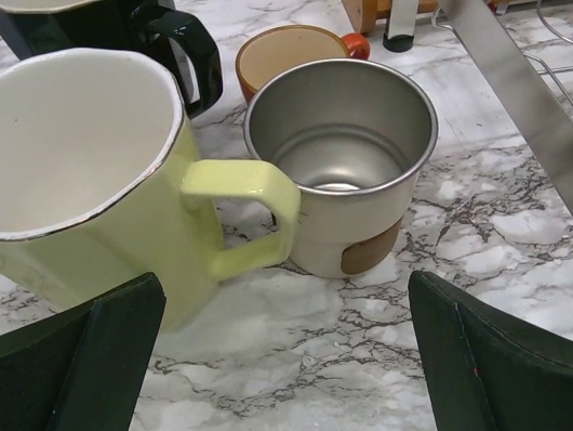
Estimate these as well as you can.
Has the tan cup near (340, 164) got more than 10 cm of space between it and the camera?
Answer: Yes
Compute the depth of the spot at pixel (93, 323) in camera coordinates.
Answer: Approximately 10.1 cm
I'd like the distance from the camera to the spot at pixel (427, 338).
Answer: Approximately 12.7 cm
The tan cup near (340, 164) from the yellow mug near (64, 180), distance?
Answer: Approximately 13.4 cm
